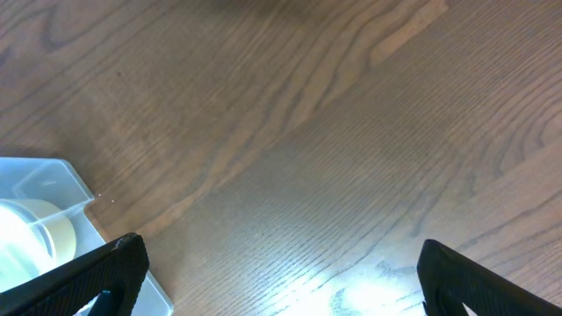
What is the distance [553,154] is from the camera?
0.302 m

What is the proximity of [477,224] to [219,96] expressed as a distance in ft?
1.048

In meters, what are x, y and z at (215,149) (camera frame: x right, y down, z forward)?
(-0.072, -0.008, 0.326)

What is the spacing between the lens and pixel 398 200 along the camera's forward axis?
31.6cm

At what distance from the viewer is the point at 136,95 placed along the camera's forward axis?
0.328 meters

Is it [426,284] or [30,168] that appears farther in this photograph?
[30,168]

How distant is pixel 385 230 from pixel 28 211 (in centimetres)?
37.7

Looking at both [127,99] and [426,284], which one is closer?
[426,284]

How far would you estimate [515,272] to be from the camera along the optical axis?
0.313 meters

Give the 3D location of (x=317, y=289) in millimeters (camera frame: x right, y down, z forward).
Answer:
(45, 154, 330)

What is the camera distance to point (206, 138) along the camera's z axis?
32.6cm

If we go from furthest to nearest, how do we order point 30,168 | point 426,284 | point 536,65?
point 30,168, point 536,65, point 426,284

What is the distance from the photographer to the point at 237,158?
0.325 m

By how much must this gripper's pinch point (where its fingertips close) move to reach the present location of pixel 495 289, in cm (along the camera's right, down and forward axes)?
(4.9, -0.5, -3.2)

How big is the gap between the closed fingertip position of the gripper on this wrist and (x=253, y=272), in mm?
261

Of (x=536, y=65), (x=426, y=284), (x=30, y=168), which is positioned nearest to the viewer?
(x=426, y=284)

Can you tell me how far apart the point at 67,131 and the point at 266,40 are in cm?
25.9

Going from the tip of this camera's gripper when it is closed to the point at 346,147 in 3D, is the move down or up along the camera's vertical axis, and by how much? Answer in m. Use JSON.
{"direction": "up", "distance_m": 0.046}

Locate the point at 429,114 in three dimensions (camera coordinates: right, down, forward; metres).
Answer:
(0.164, -0.046, 0.308)

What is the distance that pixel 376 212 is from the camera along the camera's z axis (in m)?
0.319

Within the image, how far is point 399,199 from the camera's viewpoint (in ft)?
1.037

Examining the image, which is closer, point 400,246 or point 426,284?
point 426,284

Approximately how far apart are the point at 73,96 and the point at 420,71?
0.397 m

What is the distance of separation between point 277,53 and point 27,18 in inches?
11.66

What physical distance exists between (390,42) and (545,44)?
15.8 cm

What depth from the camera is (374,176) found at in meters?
0.316

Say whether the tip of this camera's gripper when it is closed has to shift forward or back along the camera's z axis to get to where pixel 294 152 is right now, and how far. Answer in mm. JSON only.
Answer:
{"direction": "forward", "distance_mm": 226}
